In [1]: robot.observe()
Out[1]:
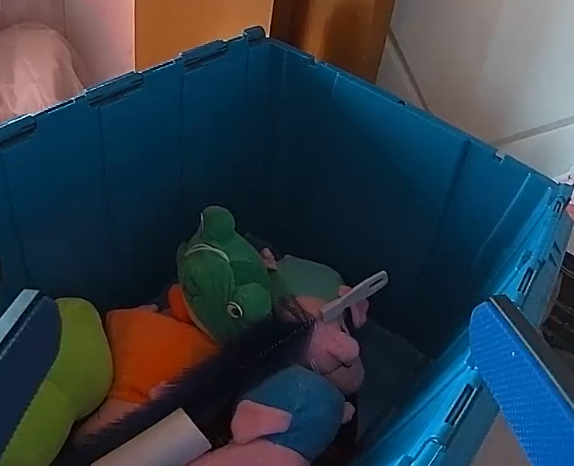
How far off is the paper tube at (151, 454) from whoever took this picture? Depth: 0.391 m.
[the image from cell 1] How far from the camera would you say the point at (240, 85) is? Roughly 0.555 m.
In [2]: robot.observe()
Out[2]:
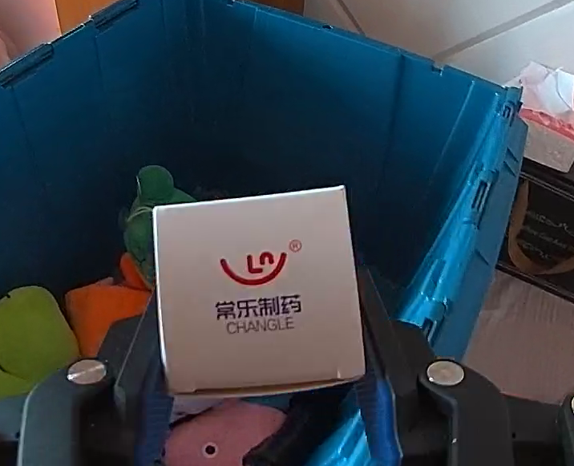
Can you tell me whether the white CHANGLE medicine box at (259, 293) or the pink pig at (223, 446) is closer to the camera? The white CHANGLE medicine box, I think.
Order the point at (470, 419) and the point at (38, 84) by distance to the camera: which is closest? The closer one is the point at (470, 419).
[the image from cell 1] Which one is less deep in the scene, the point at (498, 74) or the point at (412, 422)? The point at (412, 422) is closest.
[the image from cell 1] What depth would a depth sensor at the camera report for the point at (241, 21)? It's roughly 0.630 m from the lens.
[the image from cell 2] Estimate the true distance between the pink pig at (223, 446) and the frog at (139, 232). 0.211 m
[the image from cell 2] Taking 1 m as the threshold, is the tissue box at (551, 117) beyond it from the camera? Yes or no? No
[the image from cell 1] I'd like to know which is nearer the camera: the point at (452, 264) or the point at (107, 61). It looks like the point at (452, 264) is nearer.
